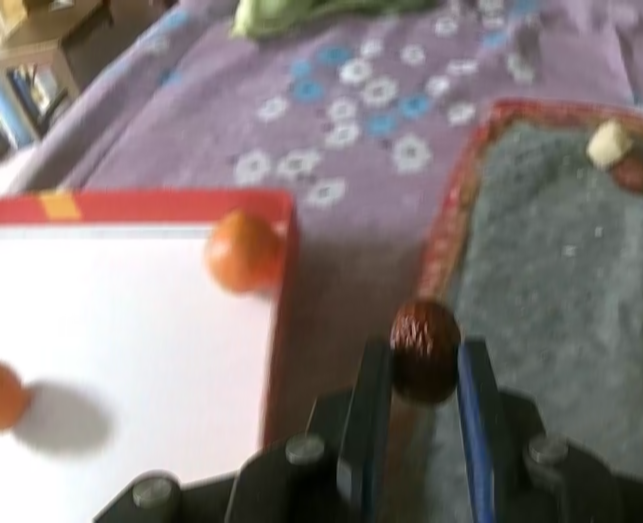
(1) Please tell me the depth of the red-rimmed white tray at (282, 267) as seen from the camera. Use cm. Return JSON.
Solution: {"answer_cm": 20.0}
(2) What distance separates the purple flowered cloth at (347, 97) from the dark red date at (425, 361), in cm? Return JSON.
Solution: {"answer_cm": 22.8}
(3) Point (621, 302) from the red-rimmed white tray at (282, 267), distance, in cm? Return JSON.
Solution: {"answer_cm": 15.0}
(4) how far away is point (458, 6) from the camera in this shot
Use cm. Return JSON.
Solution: {"answer_cm": 35.7}
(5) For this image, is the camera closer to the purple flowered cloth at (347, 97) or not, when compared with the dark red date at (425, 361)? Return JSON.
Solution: {"answer": false}
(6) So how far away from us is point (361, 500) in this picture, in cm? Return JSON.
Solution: {"answer_cm": 7.4}
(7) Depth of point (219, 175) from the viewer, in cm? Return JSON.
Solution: {"answer_cm": 28.6}
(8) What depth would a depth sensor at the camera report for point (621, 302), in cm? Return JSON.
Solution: {"answer_cm": 19.4}
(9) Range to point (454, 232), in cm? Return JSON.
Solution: {"answer_cm": 22.7}
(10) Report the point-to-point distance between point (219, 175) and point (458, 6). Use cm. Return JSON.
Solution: {"answer_cm": 24.0}
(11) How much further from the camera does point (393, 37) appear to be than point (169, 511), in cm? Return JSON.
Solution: {"answer_cm": 27.2}
